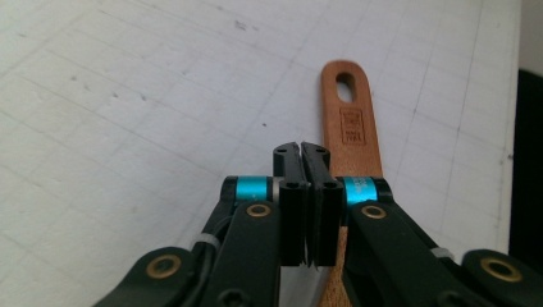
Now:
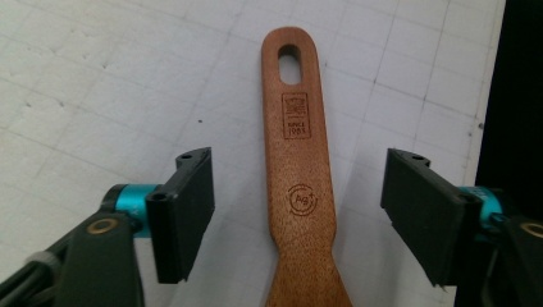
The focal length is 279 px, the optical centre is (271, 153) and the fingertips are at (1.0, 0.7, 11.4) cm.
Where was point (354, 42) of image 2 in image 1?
[396, 80]
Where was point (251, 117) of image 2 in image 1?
[309, 126]
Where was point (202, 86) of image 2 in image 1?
[268, 97]
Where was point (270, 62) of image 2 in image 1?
[329, 83]
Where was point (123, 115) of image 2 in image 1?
[197, 112]
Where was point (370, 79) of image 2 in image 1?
[411, 109]
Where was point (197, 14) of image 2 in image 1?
[266, 44]
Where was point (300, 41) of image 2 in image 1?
[354, 71]
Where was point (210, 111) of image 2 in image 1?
[273, 118]
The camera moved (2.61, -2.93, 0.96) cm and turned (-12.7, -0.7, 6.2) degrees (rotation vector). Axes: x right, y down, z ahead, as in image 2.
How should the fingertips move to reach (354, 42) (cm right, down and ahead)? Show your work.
Match in image 1: (396, 80)
Lens distortion: small
Corrected for the turn = (396, 80) rotated by (12.7, 0.7, -6.2) degrees = (399, -7)
Shift in y = -7 - 42 = -49 px
Pixels from centre = -7 - 153 = -160 px
Depth = (focal length * move down - pixels from centre * move ahead) / shift = (279 * (-2.93) - (-160) * 0.96) / (-49) = (-817.47 - (-153.6)) / (-49) = -663.87 / (-49) = 13.5 cm
Right of the camera = (x - centre x) * depth / focal length = (354 - 271) * 13.5 / 279 = 4.0 cm
Down from the camera = (y - centre y) * depth / focal length = (42 - 153) * 13.5 / 279 = -5.4 cm
From the fingertips = (right, down, depth) - fingertips = (4.0, -5.4, 13.5) - (1.0, 0.7, 11.4) = (3.0, -6.1, 2.1) cm
Between the fingers? no
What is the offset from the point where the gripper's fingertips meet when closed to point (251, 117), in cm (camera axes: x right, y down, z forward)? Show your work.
Match in image 1: (309, 126)
Lens distortion: small
Corrected for the turn = (309, 126) rotated by (12.7, 0.7, -6.2) degrees = (308, 57)
Shift in y = 57 - 117 = -60 px
Pixels from centre = 57 - 153 = -96 px
Depth = (focal length * move down - pixels from centre * move ahead) / shift = (279 * (-2.93) - (-96) * 0.96) / (-60) = (-817.47 - (-92.16)) / (-60) = -725.31 / (-60) = 12.1 cm
Right of the camera = (x - centre x) * depth / focal length = (251 - 271) * 12.1 / 279 = -0.9 cm
Down from the camera = (y - centre y) * depth / focal length = (117 - 153) * 12.1 / 279 = -1.6 cm
From the fingertips = (right, down, depth) - fingertips = (-0.9, -1.6, 12.1) - (1.0, 0.7, 11.4) = (-1.9, -2.3, 0.7) cm
Between the fingers? no
